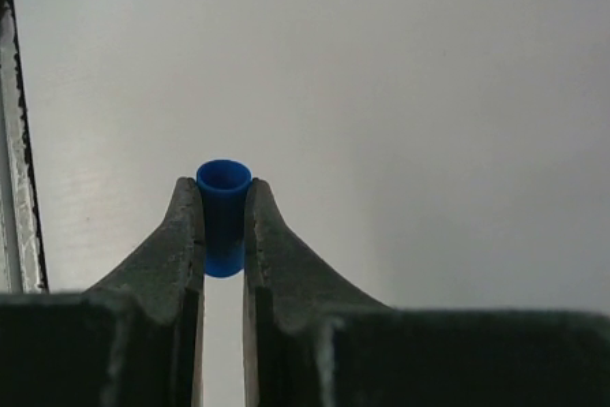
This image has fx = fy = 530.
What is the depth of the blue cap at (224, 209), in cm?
15.1
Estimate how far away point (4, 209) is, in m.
0.311
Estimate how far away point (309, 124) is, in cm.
30.7
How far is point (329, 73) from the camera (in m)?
0.316
